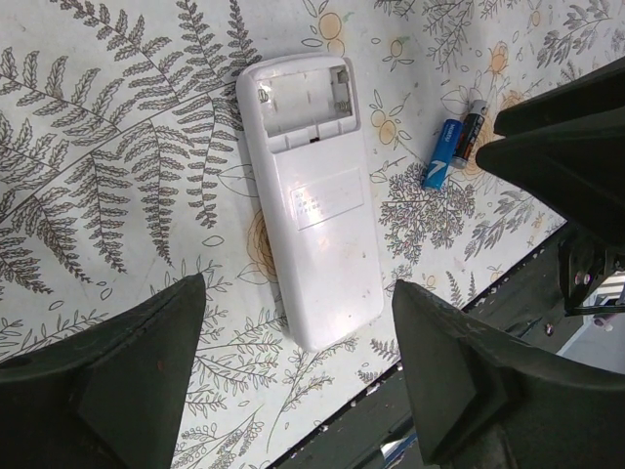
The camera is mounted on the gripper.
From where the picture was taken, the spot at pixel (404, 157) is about 23 centimeters away.
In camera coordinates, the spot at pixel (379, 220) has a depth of 23 centimeters.
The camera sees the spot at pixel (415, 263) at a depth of 26 centimeters.
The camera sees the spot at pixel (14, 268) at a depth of 14 centimeters.
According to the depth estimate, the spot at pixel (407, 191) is 24 centimeters from the camera.
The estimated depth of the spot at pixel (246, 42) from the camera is 17 centimeters.
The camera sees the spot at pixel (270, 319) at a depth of 20 centimeters.
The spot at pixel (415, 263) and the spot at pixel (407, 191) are 5 centimeters apart.
